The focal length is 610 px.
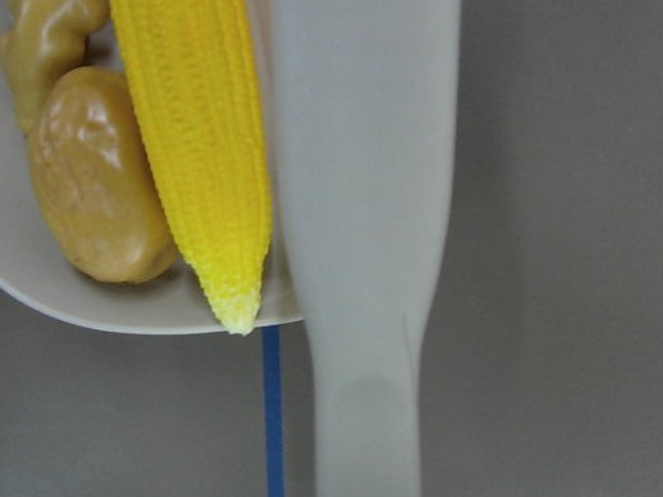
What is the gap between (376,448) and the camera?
17.0 centimetres

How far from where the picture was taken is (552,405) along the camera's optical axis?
31.7cm

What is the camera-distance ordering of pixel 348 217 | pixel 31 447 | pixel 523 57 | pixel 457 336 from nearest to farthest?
pixel 348 217 < pixel 523 57 < pixel 457 336 < pixel 31 447

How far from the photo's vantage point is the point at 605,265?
30.0cm

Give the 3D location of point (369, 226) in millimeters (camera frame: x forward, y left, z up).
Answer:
(170, -11, 6)

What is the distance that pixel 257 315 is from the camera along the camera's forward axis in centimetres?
25.9

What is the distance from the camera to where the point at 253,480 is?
36.6 centimetres

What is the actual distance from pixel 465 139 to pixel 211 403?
211 millimetres

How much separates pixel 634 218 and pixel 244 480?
261 mm

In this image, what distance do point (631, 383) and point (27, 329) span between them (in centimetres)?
35.4

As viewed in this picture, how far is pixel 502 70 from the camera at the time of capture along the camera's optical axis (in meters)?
0.296

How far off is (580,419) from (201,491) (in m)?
0.226

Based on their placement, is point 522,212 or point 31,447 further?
point 31,447

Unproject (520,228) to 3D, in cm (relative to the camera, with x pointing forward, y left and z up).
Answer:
(30.6, -9.3, 1.0)

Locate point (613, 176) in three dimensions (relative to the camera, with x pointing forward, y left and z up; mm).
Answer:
(293, -133, 34)

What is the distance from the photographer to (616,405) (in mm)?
310

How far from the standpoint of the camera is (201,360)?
0.361 metres

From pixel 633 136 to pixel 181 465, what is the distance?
31.2cm

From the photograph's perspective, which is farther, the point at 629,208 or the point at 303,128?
the point at 629,208

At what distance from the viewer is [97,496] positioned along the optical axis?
39.6 centimetres

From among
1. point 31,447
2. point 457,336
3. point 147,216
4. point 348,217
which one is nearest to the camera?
point 348,217
